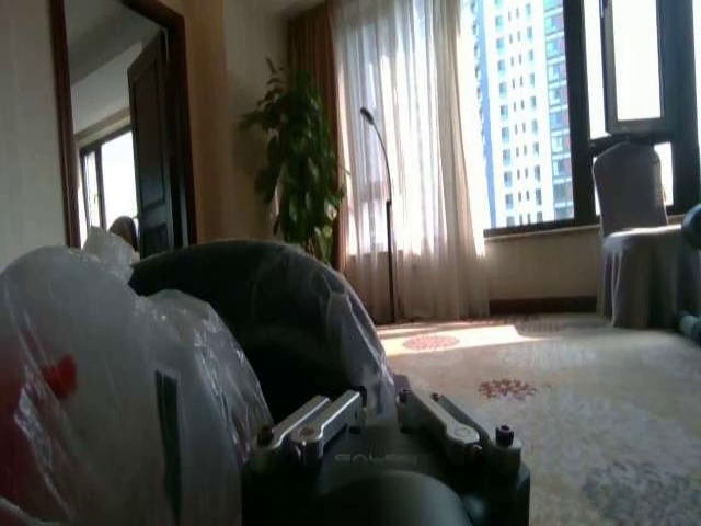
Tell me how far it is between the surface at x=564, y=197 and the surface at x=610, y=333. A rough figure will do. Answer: It's about 4 feet.
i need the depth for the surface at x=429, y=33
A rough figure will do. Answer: Its depth is about 10 feet.
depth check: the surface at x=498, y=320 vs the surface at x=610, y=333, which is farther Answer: Looks like the surface at x=498, y=320.
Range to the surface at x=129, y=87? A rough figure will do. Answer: 11 feet, roughly.
